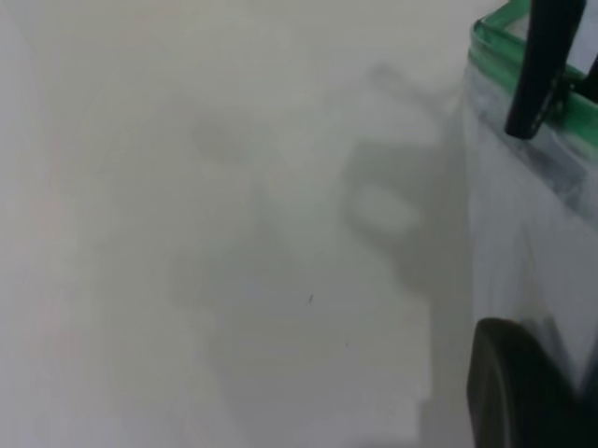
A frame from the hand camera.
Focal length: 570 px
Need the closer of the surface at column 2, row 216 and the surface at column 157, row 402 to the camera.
the surface at column 157, row 402
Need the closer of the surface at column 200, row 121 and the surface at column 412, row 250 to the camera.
the surface at column 412, row 250
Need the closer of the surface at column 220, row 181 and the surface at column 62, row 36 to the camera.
the surface at column 220, row 181
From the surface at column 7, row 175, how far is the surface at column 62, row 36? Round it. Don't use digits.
eleven centimetres
